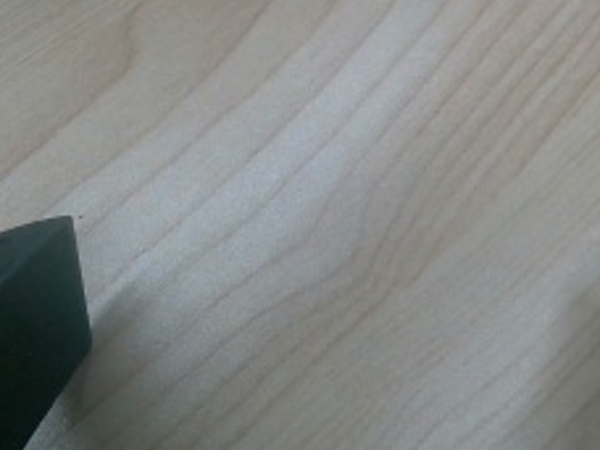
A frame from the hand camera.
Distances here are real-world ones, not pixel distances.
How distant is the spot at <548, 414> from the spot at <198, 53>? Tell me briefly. 13 cm
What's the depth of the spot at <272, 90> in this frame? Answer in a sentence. It's about 16 cm away.
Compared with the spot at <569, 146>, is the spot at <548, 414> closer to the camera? yes
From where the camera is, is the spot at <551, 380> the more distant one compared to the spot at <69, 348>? yes
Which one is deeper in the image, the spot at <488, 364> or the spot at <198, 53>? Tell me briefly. The spot at <198, 53>.
